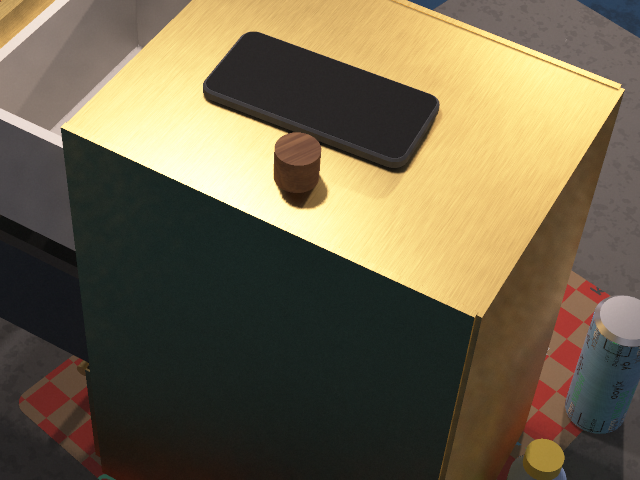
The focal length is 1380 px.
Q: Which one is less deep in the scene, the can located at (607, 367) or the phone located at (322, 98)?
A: the phone
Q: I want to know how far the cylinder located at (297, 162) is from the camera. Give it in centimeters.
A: 81 centimeters
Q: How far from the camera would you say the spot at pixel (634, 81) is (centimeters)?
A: 151 centimeters
